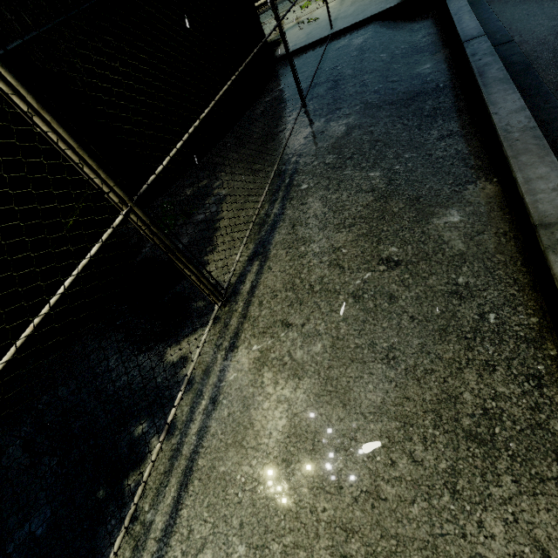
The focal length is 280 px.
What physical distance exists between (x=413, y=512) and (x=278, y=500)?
2.87ft

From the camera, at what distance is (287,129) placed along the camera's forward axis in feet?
18.9

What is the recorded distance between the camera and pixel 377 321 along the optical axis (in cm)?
255

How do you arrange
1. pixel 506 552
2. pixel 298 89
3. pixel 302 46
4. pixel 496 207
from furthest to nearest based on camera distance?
pixel 302 46
pixel 298 89
pixel 496 207
pixel 506 552

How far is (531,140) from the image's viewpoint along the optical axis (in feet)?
9.16

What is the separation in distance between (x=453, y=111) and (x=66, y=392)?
6.81 meters

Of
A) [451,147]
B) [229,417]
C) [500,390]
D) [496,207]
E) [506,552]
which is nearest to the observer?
[506,552]

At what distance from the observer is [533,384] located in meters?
1.96

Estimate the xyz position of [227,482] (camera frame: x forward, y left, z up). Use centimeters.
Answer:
(213, 39, -155)

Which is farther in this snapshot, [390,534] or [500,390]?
[500,390]

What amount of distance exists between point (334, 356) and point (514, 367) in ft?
4.29

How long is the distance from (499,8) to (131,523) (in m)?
9.89

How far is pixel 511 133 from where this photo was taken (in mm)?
2957

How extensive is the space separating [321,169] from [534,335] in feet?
10.8

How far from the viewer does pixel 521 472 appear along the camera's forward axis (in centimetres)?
172

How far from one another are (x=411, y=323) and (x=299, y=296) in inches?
43.3

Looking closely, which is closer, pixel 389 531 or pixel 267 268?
pixel 389 531

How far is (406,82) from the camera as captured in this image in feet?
17.5

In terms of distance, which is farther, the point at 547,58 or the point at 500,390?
the point at 547,58

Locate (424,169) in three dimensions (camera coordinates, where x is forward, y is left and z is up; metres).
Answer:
(3.73, -1.94, 1.46)

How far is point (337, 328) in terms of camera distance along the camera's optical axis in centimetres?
258

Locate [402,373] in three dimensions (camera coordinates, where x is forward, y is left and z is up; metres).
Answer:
(2.22, -0.98, -0.75)

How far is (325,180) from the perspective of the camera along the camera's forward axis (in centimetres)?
407
